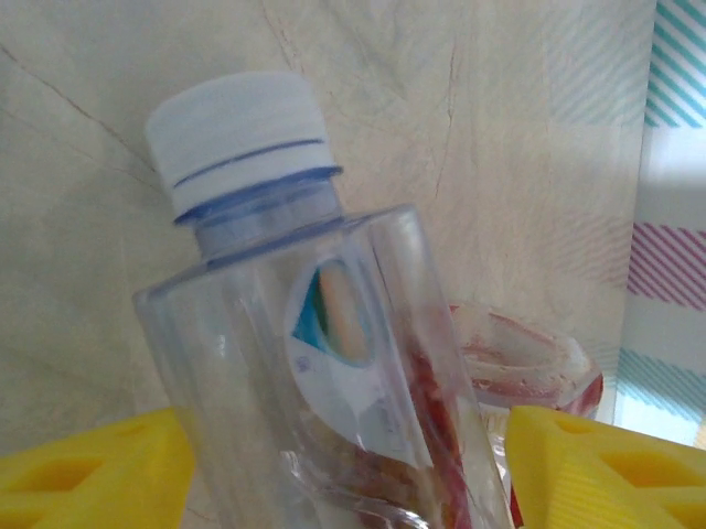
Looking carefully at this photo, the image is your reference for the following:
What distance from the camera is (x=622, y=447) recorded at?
2.76 inches

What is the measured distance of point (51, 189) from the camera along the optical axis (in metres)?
0.078

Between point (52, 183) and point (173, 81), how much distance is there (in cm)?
3.1

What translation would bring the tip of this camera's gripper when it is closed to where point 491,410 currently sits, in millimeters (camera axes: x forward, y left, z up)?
(16, -36, -1)

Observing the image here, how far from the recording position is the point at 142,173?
0.288 ft

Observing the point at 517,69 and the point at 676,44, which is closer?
the point at 517,69

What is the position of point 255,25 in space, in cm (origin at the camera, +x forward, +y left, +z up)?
(9.6, 2.0, 5.4)

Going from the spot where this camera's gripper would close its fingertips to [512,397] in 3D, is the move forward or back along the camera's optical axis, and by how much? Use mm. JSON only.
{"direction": "forward", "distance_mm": 19}

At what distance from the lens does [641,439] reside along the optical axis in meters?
0.072

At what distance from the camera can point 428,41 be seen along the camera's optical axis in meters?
0.135

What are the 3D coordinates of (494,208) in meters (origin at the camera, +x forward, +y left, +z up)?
(0.191, -0.065, 0.025)

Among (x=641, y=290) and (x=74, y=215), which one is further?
(x=641, y=290)

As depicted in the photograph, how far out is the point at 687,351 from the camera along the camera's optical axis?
1.367ft

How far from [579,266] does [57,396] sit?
297 mm

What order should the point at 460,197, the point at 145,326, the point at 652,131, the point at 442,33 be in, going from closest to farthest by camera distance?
the point at 145,326 < the point at 442,33 < the point at 460,197 < the point at 652,131

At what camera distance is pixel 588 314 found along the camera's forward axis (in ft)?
1.098

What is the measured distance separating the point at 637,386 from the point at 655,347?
0.077 m

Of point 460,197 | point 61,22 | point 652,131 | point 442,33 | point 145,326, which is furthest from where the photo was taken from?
point 652,131

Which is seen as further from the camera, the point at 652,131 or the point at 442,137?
the point at 652,131

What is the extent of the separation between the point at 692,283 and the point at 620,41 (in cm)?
24.1

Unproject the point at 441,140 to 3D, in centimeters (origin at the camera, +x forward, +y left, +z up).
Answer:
(15.2, -3.3, 4.4)

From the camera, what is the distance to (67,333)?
0.086 m

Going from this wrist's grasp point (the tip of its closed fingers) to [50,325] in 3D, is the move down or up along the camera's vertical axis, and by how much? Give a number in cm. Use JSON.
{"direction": "up", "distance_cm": 2.4}

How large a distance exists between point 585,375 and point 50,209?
0.135m

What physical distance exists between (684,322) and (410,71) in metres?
0.413

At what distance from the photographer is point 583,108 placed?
228 millimetres

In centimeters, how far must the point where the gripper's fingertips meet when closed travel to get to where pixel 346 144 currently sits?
7.6
